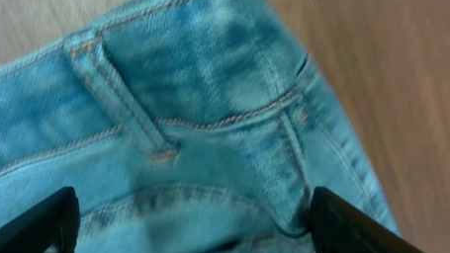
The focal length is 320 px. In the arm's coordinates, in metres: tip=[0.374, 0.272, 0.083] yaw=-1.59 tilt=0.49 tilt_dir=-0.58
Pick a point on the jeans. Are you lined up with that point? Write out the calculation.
Jeans: pixel (171, 113)
Going straight down, the gripper lands at: (152, 141)
Gap right in the image ≈ 0.011 m
Gap up in the image ≈ 0.016 m
Image right, in the arm's axes = (cos(yaw), sin(yaw)) = (cos(-1.59), sin(-1.59)) = (-0.019, -1.000)
Image up, in the arm's axes = (-sin(yaw), cos(yaw)) = (1.000, -0.019)
Move = gap right × image right + gap up × image up = 0.011 × (-0.019, -1.000) + 0.016 × (1.000, -0.019) = (0.016, -0.011) m
Goal = tip + move = (0.374, 0.272) + (0.016, -0.011) = (0.390, 0.261) m
Length of the move = √(0.016² + (-0.011)²) = 0.019 m
Lined up (within 0.02 m)? 0.019 < 0.02, so yes
